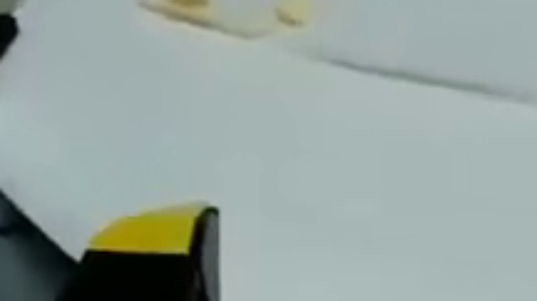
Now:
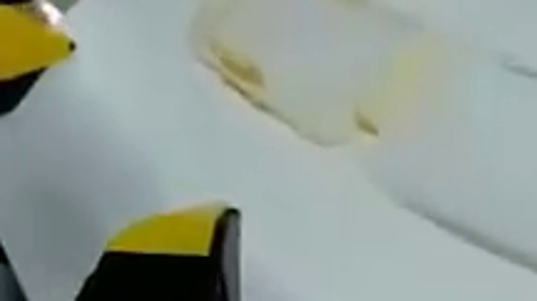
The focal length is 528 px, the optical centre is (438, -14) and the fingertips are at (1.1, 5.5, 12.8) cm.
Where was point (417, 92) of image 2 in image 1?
out of view
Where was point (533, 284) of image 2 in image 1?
[432, 93]
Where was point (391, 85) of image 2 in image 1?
out of view
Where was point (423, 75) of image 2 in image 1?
out of view
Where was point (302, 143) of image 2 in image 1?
[235, 40]
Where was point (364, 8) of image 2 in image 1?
out of view
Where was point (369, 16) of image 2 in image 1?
out of view
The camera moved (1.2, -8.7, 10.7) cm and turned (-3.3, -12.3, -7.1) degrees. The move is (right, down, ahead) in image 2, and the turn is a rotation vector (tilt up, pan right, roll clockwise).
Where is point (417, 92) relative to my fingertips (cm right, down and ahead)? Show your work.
In image 1: out of view, so can't triangulate
Depth by eye ≈ 30.9 cm
Right of the camera = (x - centre x) · depth / focal length = (417 - 438) · 30.9 / 528 = -1.2 cm
Down from the camera = (y - centre y) · depth / focal length = (92 - (-14)) · 30.9 / 528 = 6.2 cm
Offset = (right, down, depth) - fingertips = (-1.2, 6.2, 30.9) - (1.1, 5.5, 12.8) = (-2.3, 0.7, 18.1) cm
Between the fingers? no
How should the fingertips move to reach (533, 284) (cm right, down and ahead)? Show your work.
In image 1: (432, 93)
Lens distortion: too large to triangulate
Depth by eye ≈ 20.9 cm
Right of the camera ≈ 4.3 cm
Down from the camera ≈ 13.6 cm
Offset = (right, down, depth) - fingertips = (4.3, 13.6, 20.9) - (1.1, 5.5, 12.8) = (3.2, 8.1, 8.1) cm
Between the fingers? no
